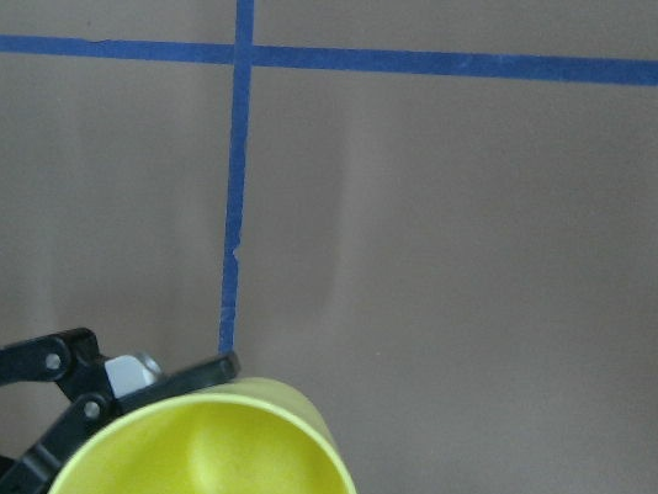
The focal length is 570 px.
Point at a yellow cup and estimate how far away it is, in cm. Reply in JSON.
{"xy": [242, 451], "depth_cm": 21.0}
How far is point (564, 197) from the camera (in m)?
0.247
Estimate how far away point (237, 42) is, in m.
0.292
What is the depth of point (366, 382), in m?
0.296
